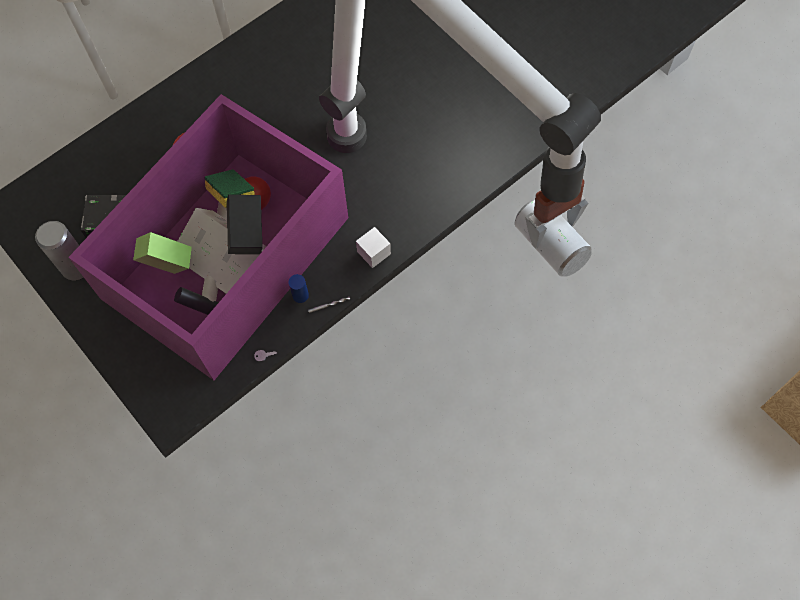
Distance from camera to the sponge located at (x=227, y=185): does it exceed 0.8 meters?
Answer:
yes
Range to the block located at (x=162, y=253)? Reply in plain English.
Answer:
1.57 meters, roughly.
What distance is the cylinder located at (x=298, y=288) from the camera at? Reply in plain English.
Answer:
It's 1.62 meters away.
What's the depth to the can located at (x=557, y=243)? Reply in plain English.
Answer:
It's about 1.48 meters away.
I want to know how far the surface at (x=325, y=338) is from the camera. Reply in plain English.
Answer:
About 2.58 meters from the camera.
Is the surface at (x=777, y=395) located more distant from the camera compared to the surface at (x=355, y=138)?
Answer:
yes
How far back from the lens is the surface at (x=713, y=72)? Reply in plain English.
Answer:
That's 2.90 meters.
